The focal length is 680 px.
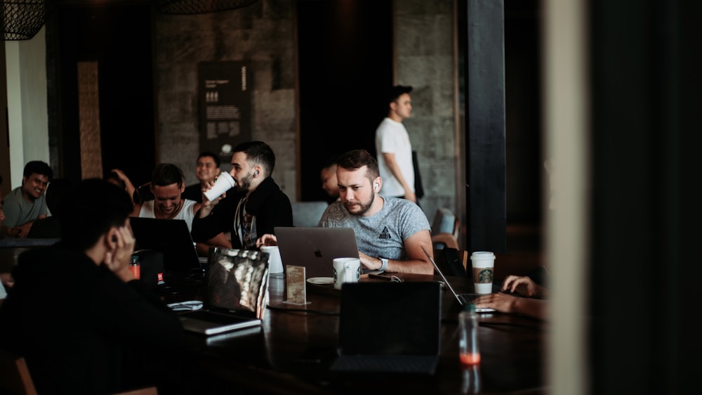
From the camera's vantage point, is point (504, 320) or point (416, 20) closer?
point (504, 320)

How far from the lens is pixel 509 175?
41.3ft

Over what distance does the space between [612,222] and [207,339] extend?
1.64 meters

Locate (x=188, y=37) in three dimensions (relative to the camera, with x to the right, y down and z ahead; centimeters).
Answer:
(-199, -196, 837)

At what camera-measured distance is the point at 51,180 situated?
6.51 m

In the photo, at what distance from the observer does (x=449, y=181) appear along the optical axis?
27.1 ft

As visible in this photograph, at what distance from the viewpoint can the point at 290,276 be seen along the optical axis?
8.70ft

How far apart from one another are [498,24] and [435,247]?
7.89ft

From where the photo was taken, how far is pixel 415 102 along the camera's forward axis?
8.16m

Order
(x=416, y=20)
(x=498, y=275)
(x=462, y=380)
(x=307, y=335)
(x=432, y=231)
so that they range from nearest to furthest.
(x=462, y=380)
(x=307, y=335)
(x=498, y=275)
(x=432, y=231)
(x=416, y=20)

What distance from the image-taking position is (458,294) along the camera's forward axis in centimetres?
268

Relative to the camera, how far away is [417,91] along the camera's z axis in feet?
26.8

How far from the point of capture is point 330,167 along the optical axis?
590cm

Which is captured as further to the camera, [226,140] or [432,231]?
[226,140]

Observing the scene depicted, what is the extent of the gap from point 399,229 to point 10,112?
6357 mm

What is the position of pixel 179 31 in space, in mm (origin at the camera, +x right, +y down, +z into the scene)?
(-2104, -2035, 8375)

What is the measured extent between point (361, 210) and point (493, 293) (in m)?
1.16

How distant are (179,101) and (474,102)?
5513mm

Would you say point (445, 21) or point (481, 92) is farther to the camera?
point (445, 21)

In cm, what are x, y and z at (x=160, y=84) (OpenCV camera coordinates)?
(-236, -139, 845)

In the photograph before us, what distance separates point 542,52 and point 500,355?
1.17 metres

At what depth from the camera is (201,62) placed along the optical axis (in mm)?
8375

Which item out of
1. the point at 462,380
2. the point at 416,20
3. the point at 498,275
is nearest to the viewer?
the point at 462,380
